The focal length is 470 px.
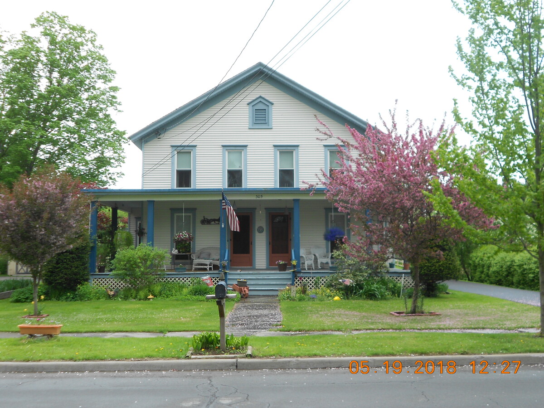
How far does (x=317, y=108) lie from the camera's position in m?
22.0

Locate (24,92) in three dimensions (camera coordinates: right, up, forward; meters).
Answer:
(-13.07, 5.90, 25.03)

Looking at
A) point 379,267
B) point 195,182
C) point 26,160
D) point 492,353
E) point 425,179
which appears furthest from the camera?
point 26,160

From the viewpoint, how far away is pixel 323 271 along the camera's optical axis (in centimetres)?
1862

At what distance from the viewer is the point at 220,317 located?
8.74 metres

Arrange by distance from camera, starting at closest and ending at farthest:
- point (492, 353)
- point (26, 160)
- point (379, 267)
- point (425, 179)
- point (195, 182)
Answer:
1. point (492, 353)
2. point (425, 179)
3. point (379, 267)
4. point (195, 182)
5. point (26, 160)

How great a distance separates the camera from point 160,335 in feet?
35.0

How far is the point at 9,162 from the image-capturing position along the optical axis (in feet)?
82.6

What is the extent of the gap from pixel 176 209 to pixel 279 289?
20.8ft

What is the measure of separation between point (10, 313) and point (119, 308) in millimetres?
3176

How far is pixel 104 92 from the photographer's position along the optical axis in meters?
27.9

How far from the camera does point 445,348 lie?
867cm

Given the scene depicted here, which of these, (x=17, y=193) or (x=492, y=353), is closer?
(x=492, y=353)

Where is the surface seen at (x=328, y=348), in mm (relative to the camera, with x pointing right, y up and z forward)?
(1049, -2693, 8820)

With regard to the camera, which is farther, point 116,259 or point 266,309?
point 116,259

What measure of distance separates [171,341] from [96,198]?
1073 cm

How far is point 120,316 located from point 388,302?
8806mm

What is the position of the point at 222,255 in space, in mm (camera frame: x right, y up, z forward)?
(-1985, -2039, 18969)

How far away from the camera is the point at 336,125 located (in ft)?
72.0

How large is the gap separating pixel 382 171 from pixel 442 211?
2.52 m

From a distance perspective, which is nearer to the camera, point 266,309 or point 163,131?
point 266,309

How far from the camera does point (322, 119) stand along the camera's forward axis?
863 inches

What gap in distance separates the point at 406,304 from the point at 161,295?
8835 millimetres
